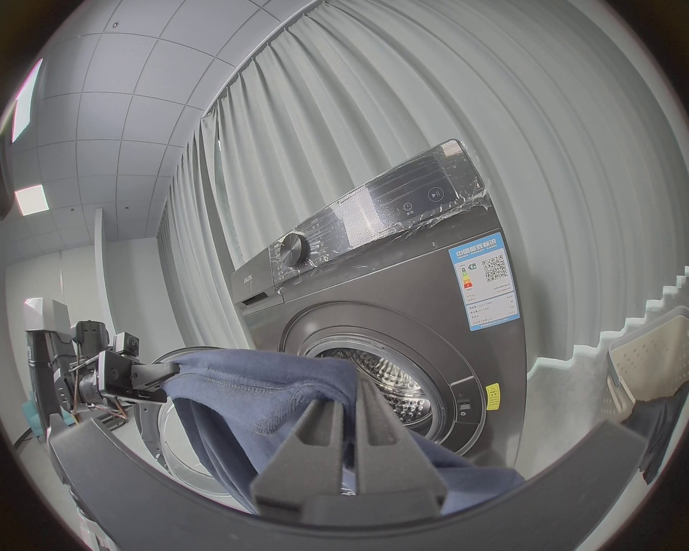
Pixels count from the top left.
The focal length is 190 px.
(1) Camera distance of pixel (237, 189) in millimetres?
Solution: Along the camera's viewing axis, pixel (237, 189) is 1195 mm out.
(2) Please identify which of pixel (411, 262) and pixel (187, 224) is nearest the camera.
Solution: Comparing how far pixel (411, 262) and pixel (187, 224) are from the camera, the nearer is pixel (411, 262).
(3) Would you say pixel (366, 338) lies more than 200 mm from where the camera is? True or false?
Solution: True.
(4) How far does pixel (305, 274) lie from the point of view of this shot in millimetres?
Solution: Relative to the camera, pixel (305, 274) sits at a depth of 318 mm.
(5) Judging from the image, how far is pixel (411, 262) from pixel (379, 340) in millimetres?
Solution: The straight-line distance between pixel (411, 262) and pixel (379, 340) is 140 mm.
